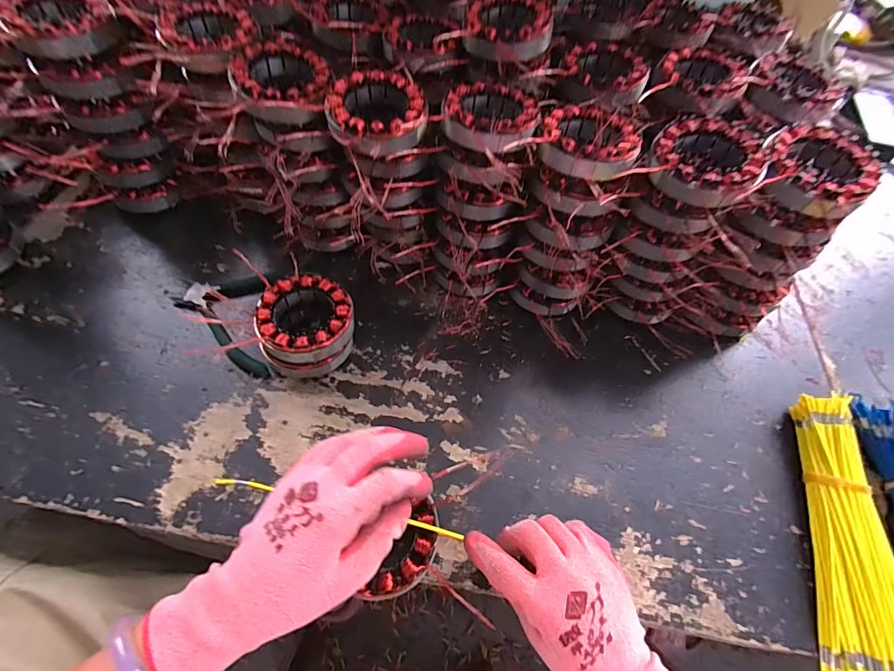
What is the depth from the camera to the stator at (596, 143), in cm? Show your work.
Opposite edges: (538, 144), (642, 144)
Physical size parallel to the image plane ≈ 9.1 cm
Size in the image = 642 - 538 = 104 px
Focal length ≈ 410 px
Distance from the camera = focal length * physical size / size in the image = 410 * 9.1 / 104 = 35.9 cm
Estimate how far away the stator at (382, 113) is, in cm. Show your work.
Opposite edges: (324, 112), (427, 112)
Physical size parallel to the image plane ≈ 9.3 cm
Size in the image = 427 - 324 = 103 px
Distance from the camera = focal length * physical size / size in the image = 410 * 9.3 / 103 = 37.0 cm
